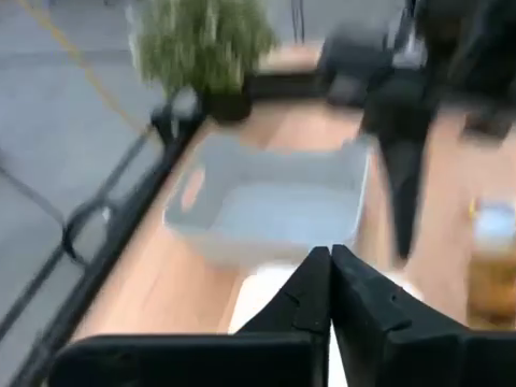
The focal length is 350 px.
Query: Teleop check — nudging the hand 20 in forward, would it still be short of the grey bin at x=277, y=205?
Result: no
Query: left or right of the jaws: the grey bin at x=277, y=205
Result: left
